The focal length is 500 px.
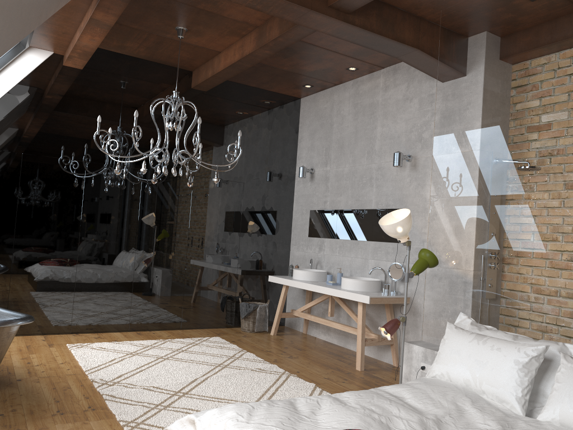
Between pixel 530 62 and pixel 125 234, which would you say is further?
pixel 125 234

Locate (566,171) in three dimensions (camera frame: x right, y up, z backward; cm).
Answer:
(186, 29, -330)

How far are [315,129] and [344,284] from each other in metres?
2.53

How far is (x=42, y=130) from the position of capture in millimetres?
5560

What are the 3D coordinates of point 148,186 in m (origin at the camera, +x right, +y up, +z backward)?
(-1.72, 0.36, -6.19)

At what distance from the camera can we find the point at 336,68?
19.6 ft

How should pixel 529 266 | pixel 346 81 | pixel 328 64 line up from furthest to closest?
1. pixel 346 81
2. pixel 328 64
3. pixel 529 266

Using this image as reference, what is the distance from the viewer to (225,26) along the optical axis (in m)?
4.99

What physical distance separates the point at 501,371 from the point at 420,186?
8.58ft

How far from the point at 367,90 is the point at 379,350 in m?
3.10

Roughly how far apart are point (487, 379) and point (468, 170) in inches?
66.6

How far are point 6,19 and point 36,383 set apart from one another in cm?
269

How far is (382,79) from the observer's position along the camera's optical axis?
5.88 meters

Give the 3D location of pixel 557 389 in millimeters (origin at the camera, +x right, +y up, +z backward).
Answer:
(1450, -932, -2653)

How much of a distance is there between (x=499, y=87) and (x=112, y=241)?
4.49m

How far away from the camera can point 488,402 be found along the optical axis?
9.45 feet

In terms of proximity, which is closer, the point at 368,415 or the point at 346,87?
the point at 368,415

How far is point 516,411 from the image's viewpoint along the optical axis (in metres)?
2.80

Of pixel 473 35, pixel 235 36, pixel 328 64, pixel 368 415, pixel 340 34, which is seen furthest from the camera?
pixel 328 64

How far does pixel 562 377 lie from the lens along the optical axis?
268 centimetres

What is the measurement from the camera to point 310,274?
6152mm

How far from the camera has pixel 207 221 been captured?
21.7 ft

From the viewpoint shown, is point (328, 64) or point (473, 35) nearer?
point (473, 35)
